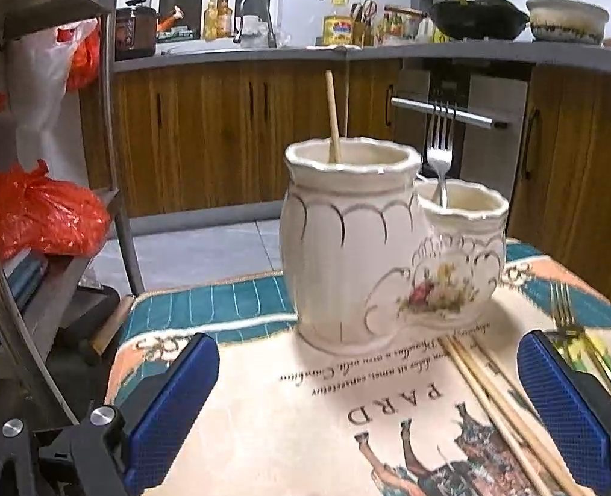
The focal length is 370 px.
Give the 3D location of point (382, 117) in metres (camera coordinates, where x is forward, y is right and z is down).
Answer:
(1.286, 0.273, -0.481)

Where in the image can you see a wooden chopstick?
[332, 115]

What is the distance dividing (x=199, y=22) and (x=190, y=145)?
0.94 metres

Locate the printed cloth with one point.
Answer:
(310, 473)

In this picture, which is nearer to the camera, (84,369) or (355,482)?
(355,482)

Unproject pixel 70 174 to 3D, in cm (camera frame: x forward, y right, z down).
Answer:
(123.4, -94.5, -27.1)

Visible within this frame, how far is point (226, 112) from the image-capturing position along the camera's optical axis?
1.49 m

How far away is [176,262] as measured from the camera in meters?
1.43

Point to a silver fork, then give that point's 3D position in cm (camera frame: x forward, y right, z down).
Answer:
(440, 154), at (29.7, 11.5, -8.1)

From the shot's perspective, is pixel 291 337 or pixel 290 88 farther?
pixel 290 88

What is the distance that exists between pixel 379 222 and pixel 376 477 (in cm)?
13.9

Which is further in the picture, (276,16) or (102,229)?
(276,16)

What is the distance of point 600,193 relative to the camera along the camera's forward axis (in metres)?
0.49

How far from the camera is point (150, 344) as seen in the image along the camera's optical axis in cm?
25.4

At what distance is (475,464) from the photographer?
0.527ft

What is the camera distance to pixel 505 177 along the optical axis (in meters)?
0.73

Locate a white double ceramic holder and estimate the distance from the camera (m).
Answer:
(370, 256), 0.207 m

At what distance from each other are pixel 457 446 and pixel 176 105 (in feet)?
5.14

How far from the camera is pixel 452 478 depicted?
0.15 m

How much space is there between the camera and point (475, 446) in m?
0.17

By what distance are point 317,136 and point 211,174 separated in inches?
20.00
